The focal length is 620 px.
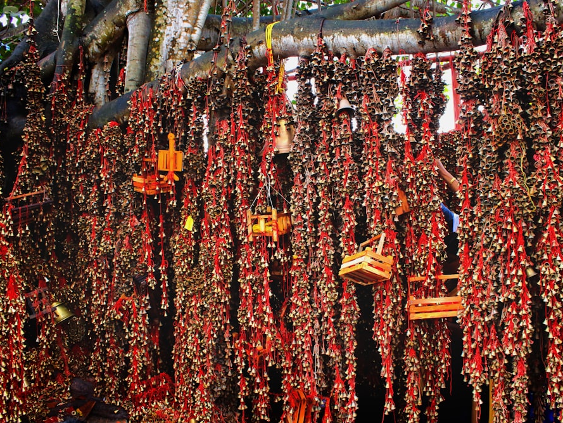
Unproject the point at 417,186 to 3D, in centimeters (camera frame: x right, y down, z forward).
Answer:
(92, -17, 413)

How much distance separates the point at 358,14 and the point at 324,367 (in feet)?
11.2

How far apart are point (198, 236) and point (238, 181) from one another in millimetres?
768

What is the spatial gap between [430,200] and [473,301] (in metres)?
0.74

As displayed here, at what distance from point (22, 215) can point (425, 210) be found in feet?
12.0

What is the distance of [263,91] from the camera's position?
5.02 metres

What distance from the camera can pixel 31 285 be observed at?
5789mm

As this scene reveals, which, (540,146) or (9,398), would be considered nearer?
(540,146)

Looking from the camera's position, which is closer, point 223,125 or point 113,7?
point 223,125

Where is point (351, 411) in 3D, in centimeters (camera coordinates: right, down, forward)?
(47, 134, 413)

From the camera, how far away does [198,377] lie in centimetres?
469

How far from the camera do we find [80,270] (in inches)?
232

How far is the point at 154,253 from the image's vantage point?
18.1 ft

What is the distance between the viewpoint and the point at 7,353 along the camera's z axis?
4.97 meters

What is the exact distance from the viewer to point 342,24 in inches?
180

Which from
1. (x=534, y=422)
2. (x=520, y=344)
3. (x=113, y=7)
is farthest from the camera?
(x=113, y=7)

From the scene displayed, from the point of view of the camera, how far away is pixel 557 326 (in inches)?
135

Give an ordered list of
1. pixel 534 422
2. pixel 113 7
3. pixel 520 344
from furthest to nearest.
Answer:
1. pixel 113 7
2. pixel 534 422
3. pixel 520 344

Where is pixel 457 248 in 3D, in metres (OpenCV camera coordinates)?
(1.40, 0.30, 4.88)

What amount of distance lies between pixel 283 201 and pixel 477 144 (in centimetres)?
152

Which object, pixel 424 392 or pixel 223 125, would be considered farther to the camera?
pixel 223 125

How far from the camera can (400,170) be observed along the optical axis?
4238 mm

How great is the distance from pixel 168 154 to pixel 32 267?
1.81 meters
